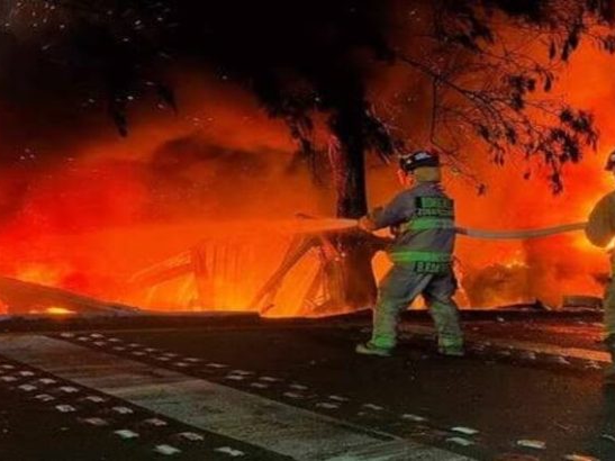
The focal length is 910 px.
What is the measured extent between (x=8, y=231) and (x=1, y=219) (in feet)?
0.70

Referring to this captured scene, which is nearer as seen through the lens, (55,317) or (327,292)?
(55,317)

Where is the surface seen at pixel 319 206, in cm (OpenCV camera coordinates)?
(21, -42, 1574)

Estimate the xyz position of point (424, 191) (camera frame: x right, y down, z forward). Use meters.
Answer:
(0.87, -0.29, 6.88)

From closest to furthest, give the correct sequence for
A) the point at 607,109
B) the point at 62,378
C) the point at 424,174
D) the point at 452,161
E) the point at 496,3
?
the point at 62,378 < the point at 424,174 < the point at 496,3 < the point at 452,161 < the point at 607,109

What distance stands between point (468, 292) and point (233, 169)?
5.34 metres

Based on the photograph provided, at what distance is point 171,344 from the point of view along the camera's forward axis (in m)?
6.93

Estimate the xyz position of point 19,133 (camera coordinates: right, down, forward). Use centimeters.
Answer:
(-443, -150, 1389)

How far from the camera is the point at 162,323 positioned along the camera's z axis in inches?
327

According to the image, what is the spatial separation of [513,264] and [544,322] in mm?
9458

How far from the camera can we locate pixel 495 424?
177 inches

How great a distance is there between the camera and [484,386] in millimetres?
5510

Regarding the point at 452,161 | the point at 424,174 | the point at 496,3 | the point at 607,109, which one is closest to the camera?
the point at 424,174

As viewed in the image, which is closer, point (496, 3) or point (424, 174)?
point (424, 174)

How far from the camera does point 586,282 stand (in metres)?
19.1

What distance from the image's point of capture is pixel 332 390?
5.26 m

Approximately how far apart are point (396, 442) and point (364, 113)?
842cm

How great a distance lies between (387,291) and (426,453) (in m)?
3.00

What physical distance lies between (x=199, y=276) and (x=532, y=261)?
7751 millimetres

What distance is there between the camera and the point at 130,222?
50.7ft

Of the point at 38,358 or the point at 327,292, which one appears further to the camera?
the point at 327,292

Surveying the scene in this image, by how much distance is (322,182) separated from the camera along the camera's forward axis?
50.0ft

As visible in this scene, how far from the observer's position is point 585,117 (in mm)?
13199
